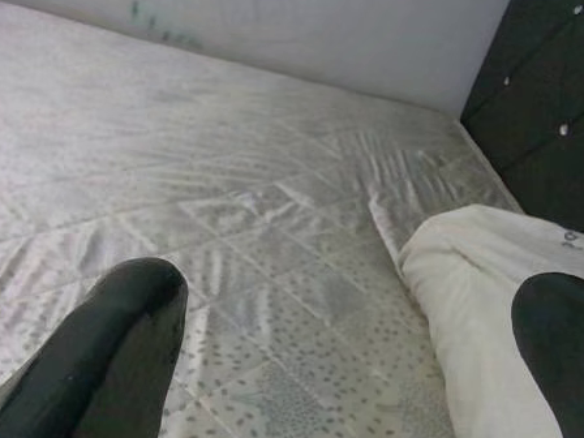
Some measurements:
The image puts the point at 296,185 at a depth of 91.2 centimetres.
A string stretched from the point at 450,313 to the point at 486,210 would measure 19.3 centimetres.
Between the point at 486,210 and the point at 47,390, the greater distance from the camera belongs to the point at 486,210.
Seen from the camera, the point at 446,342 lies at a depth of 56.9 centimetres.
The distance of the point at 47,390 from the point at 446,342 is about 55.6 centimetres.
Measured in 3D, the distance from the point at 463,331 to the point at 374,163 is 56.6 centimetres.
In this photo, of the point at 463,331 and the point at 374,163, the one closer to the camera is the point at 463,331.
In this image, the depth of the point at 450,313 is roughly 57.9 centimetres.
